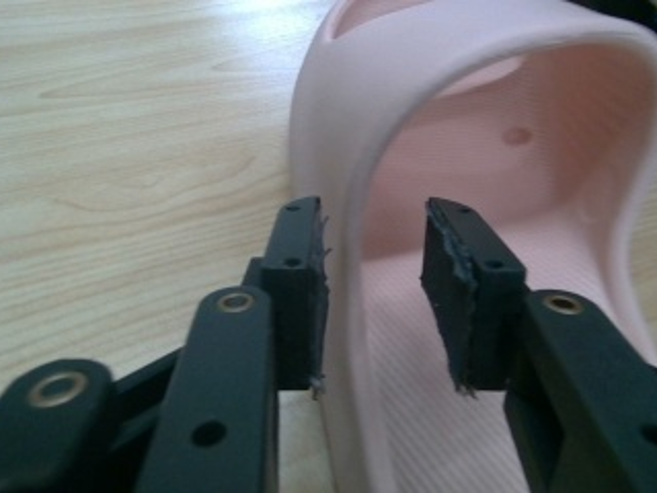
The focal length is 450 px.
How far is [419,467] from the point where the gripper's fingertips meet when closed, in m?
0.061

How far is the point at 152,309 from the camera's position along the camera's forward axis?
0.489ft

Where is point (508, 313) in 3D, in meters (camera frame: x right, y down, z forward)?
(0.033, 0.012, 0.080)

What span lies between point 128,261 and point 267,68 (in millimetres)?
112

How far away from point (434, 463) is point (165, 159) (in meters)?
0.147

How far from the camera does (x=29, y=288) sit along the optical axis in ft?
0.494

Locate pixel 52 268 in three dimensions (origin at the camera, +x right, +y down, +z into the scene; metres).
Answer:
(-0.094, 0.007, 0.155)

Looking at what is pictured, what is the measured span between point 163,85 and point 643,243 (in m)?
0.212

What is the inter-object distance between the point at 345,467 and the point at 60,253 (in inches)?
4.76

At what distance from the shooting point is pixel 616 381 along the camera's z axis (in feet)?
0.189

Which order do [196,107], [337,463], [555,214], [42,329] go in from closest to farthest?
[337,463] < [42,329] < [555,214] < [196,107]

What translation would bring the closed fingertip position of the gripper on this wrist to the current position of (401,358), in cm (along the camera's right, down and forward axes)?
(0.8, 3.1, 2.0)

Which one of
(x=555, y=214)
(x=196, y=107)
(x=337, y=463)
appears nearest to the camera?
(x=337, y=463)

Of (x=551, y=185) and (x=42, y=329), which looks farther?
(x=551, y=185)

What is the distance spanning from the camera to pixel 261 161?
18.2 cm

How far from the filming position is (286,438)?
0.131 metres

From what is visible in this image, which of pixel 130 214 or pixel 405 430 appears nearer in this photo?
pixel 405 430

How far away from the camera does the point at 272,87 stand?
0.205m

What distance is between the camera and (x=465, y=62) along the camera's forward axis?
0.105 metres

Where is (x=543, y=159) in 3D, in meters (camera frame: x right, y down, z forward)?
(0.081, -0.033, 0.166)

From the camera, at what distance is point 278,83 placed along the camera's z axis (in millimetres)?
206

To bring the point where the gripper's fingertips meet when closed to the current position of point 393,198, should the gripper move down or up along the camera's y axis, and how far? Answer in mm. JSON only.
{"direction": "up", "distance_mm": 20}

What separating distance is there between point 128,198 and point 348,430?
0.398ft

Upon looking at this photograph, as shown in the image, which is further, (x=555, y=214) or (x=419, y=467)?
(x=555, y=214)

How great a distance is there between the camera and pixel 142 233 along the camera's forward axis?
0.163 metres

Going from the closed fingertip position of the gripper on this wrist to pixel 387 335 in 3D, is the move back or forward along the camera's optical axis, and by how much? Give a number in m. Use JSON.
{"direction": "forward", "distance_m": 0.023}

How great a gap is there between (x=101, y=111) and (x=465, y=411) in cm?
18.4
